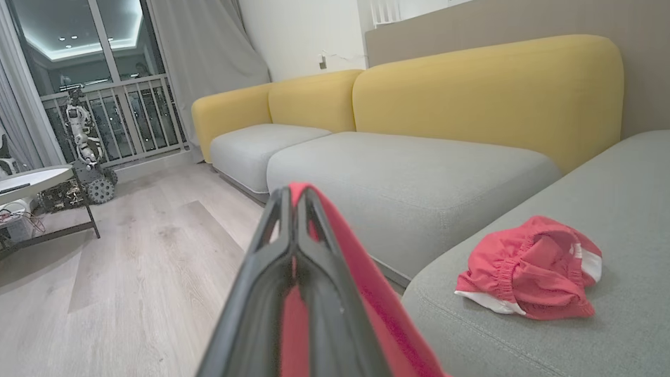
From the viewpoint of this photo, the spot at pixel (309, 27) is 8.9 feet away.
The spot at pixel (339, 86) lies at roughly 6.8 feet from the camera.
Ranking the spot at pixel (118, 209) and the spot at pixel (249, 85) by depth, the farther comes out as the spot at pixel (249, 85).
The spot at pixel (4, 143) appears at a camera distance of 7.6 feet.
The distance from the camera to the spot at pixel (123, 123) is 11.1 feet.
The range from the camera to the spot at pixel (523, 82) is 3.8 feet.
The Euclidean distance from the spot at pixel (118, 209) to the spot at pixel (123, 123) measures 4.5 feet.
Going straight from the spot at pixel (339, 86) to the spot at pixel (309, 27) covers 3.1 feet.
